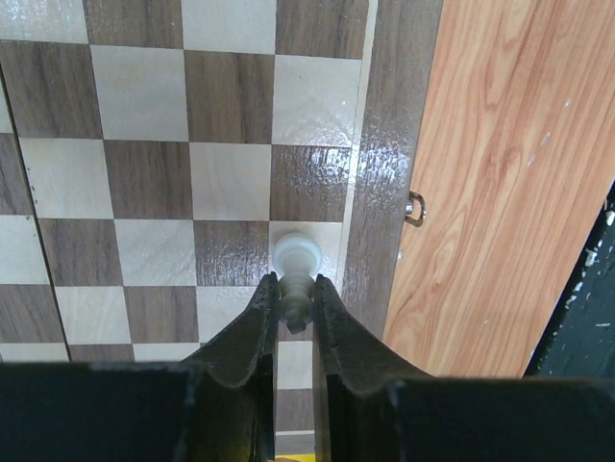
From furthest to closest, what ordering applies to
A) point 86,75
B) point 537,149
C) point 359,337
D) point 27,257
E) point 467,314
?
point 467,314, point 537,149, point 27,257, point 86,75, point 359,337

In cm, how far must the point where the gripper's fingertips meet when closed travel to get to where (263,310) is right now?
4.4

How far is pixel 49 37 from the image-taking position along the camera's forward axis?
0.130 metres

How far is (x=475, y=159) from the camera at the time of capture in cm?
19.0

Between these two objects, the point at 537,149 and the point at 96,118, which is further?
the point at 537,149

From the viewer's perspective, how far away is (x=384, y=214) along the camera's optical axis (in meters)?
0.170

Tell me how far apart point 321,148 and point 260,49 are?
1.58 inches

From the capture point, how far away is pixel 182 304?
0.179 meters

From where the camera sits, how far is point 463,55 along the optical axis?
6.68 inches

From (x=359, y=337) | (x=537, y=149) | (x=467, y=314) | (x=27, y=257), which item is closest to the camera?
(x=359, y=337)

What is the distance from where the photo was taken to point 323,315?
0.104 m

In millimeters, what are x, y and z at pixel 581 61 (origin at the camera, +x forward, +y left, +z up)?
(175, -116, 71)

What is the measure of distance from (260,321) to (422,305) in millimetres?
146

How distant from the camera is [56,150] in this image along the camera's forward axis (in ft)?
0.475

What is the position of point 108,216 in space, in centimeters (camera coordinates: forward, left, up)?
(15.8, 7.6, 0.6)

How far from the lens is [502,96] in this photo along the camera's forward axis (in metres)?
0.179

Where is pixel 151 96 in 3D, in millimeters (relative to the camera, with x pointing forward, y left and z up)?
(141, 53, 46)

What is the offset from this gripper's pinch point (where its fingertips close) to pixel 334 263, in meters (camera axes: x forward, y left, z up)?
(0.028, -0.015, 0.005)

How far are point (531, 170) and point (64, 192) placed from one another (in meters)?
0.200

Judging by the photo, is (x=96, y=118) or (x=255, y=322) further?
(x=96, y=118)

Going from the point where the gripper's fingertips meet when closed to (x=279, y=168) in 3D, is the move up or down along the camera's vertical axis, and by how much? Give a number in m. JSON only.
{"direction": "up", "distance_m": 0.042}

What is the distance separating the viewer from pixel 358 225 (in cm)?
17.1

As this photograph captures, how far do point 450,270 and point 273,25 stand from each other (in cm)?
14.6

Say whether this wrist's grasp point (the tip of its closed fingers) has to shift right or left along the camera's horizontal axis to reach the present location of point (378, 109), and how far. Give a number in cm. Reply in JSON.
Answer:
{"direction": "right", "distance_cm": 2.9}

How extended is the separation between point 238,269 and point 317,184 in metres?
0.049

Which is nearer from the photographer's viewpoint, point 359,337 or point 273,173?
point 359,337

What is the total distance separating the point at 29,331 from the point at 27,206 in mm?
60
